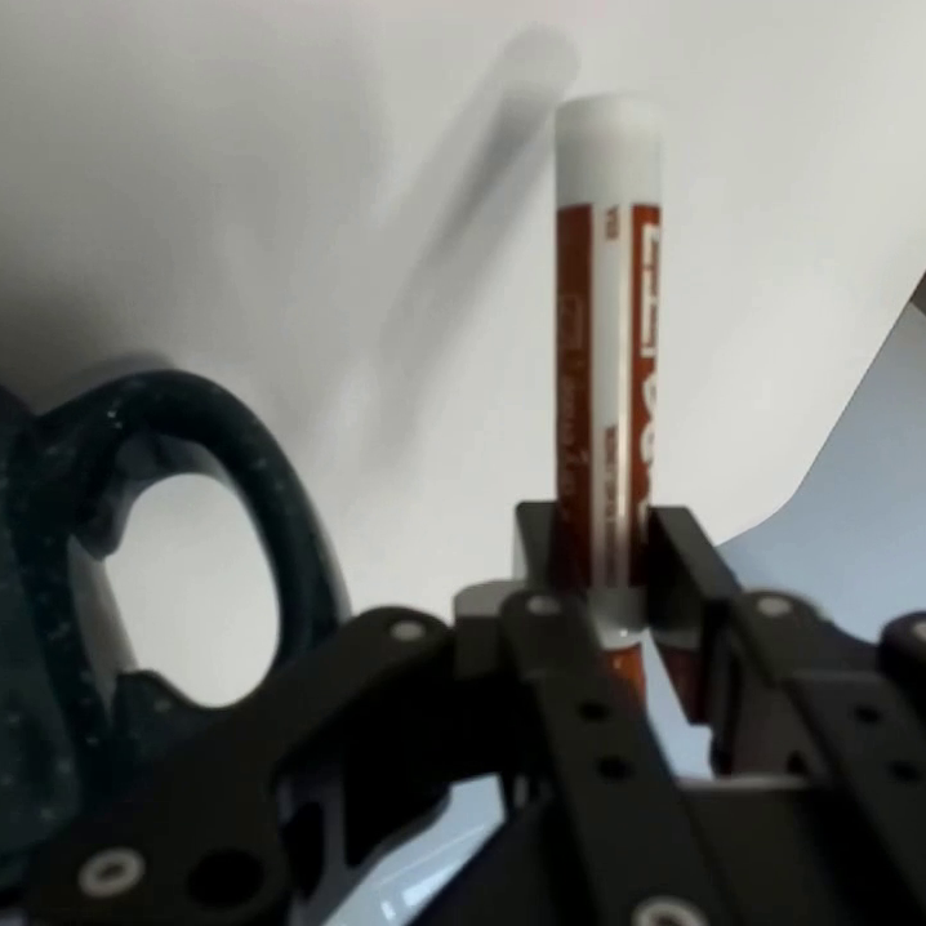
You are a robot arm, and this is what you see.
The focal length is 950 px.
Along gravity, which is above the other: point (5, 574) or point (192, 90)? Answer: Point (5, 574)
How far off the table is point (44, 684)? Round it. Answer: ~6 cm
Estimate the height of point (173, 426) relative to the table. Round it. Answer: ~2 cm
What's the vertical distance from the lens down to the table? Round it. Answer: ~12 cm
